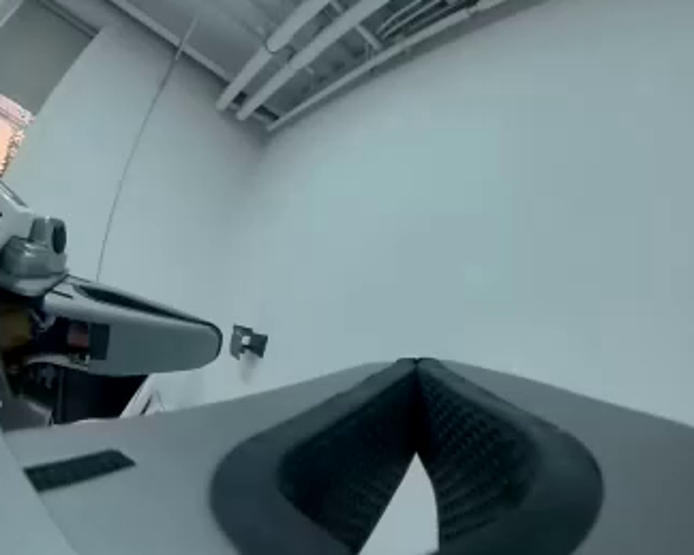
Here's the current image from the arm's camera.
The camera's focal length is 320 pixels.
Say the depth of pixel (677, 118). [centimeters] 42cm.
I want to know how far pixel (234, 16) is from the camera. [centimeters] 147cm.
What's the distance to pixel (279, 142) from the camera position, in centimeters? 214cm.
